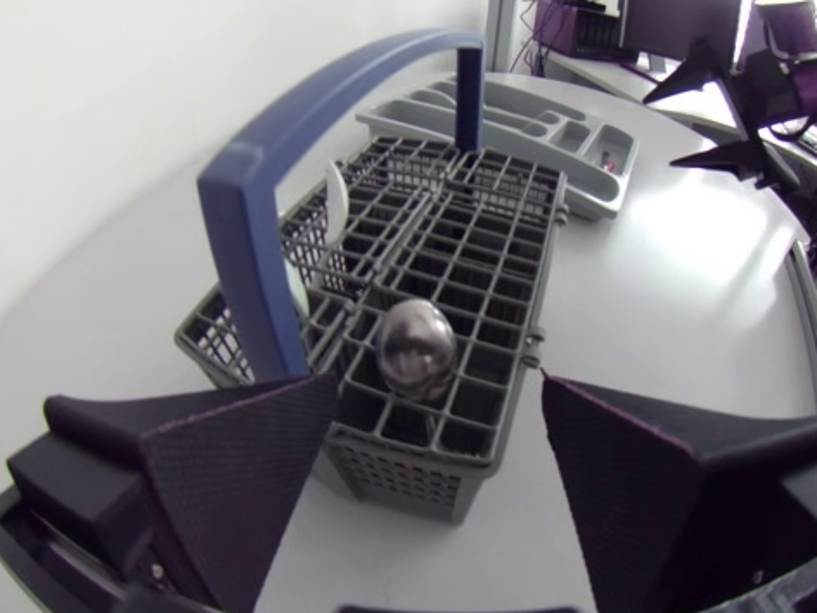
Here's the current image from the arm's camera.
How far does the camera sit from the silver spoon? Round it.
12cm
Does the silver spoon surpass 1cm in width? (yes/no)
yes
